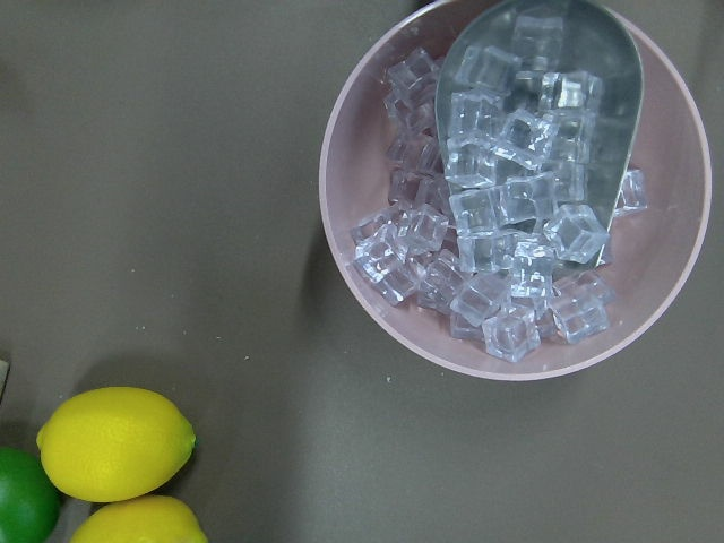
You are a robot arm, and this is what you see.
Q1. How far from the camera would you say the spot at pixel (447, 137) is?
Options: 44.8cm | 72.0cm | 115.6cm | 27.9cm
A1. 27.9cm

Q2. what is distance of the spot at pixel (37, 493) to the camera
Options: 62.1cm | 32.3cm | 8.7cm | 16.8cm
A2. 32.3cm

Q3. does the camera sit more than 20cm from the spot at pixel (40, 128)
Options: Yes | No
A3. Yes

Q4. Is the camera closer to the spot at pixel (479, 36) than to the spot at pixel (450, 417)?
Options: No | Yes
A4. Yes

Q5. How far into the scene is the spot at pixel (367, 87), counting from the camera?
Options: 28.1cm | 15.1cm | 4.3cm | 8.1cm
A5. 28.1cm

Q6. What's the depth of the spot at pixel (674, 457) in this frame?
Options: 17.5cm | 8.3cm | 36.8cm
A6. 36.8cm

